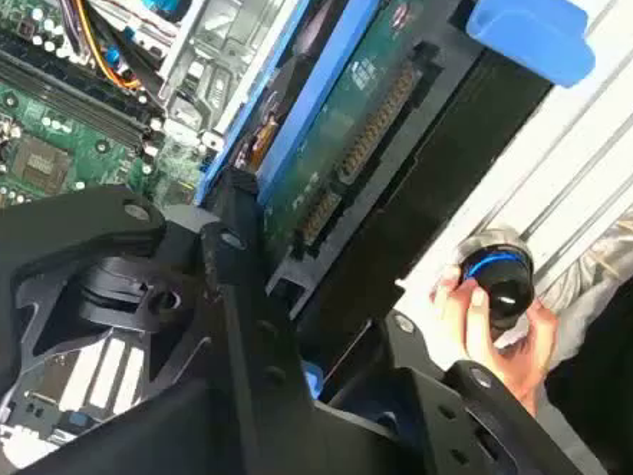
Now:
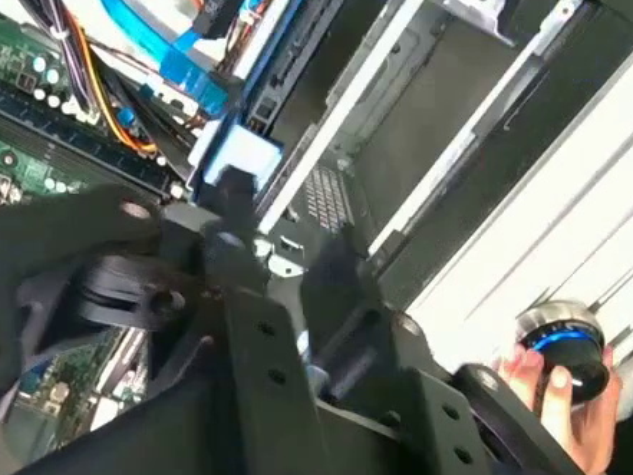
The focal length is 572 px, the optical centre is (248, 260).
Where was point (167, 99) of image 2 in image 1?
[147, 46]
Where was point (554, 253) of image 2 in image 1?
[488, 185]
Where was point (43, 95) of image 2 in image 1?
[41, 41]
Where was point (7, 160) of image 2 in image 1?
[9, 101]
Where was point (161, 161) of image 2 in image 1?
[142, 98]
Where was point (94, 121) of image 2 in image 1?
[84, 62]
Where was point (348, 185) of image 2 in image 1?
hidden
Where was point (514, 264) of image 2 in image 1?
hidden
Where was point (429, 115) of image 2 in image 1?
hidden
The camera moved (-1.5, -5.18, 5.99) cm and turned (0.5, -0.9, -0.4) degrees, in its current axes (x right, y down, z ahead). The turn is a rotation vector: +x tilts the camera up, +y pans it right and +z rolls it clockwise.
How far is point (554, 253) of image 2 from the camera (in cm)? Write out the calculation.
Same point in image 1: (488, 185)
Lens distortion: small
Without the rotation = (488, 185) rotated by (-0.5, 0.9, 0.4) degrees = (499, 191)
Disparity in y = 191 − 253 = -62 px
Pixels from centre = 191 − 260 = -69 px
Depth = (focal length × move down − pixels from centre × move ahead) / disparity = (572 × (-5.18) − (-69) × 5.99) / (-62) = (-2962.96 − (-413.31)) / (-62) = -2549.65 / (-62) = 41.1 cm
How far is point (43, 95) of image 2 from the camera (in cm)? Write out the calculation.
Same point in image 1: (41, 41)
Lens distortion: small
Without the rotation = (41, 41) rotated by (-0.5, 0.9, 0.4) degrees = (53, 46)
Disparity in y = 46 − 95 = -49 px
Pixels from centre = 46 − 260 = -214 px
Depth = (focal length × move down − pixels from centre × move ahead) / disparity = (572 × (-5.18) − (-214) × 5.99) / (-49) = (-2962.96 − (-1281.86)) / (-49) = -1681.1 / (-49) = 34.3 cm
